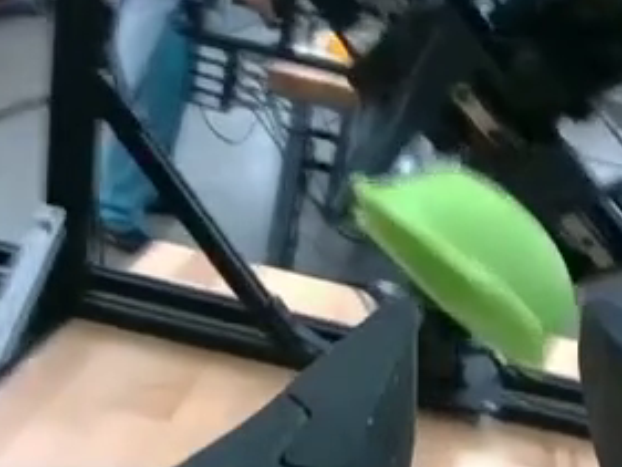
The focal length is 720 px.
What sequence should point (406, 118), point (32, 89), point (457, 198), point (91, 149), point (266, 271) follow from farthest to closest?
point (32, 89), point (266, 271), point (91, 149), point (406, 118), point (457, 198)

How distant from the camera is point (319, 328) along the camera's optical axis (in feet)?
2.277

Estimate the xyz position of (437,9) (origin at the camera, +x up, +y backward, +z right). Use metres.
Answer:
(0.079, -0.244, 0.045)

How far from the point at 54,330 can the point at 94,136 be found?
0.586 feet

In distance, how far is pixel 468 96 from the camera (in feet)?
0.858

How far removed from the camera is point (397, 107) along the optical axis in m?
0.239

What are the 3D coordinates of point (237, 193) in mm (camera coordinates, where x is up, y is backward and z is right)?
(148, -2715, -254)

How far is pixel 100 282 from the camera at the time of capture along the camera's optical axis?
2.380ft

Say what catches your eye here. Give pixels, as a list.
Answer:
- green cup (470, 260)

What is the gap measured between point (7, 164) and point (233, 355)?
2567 mm

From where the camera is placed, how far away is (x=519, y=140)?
0.265 meters

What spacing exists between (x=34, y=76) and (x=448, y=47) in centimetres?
419.1

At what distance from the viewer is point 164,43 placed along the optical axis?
189.8cm

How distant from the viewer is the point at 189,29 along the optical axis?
6.292ft

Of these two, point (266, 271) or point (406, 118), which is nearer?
point (406, 118)

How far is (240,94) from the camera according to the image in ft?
6.359

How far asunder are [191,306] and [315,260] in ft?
5.054

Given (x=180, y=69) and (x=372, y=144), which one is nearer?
(x=372, y=144)
